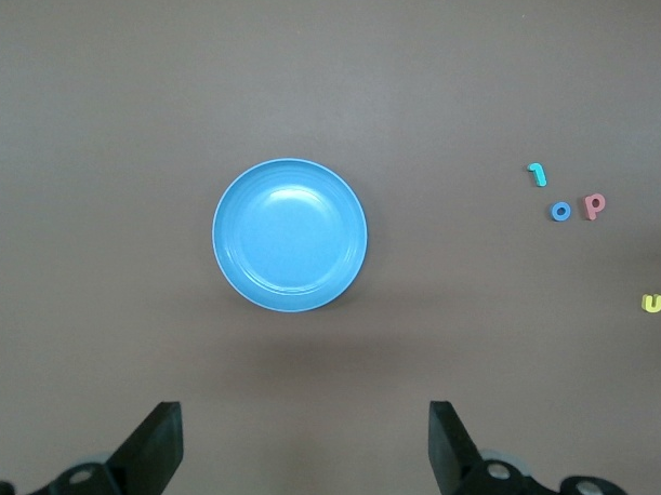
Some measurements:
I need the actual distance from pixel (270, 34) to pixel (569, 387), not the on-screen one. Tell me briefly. Around 62.7cm, point to point.
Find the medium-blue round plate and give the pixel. (290, 233)
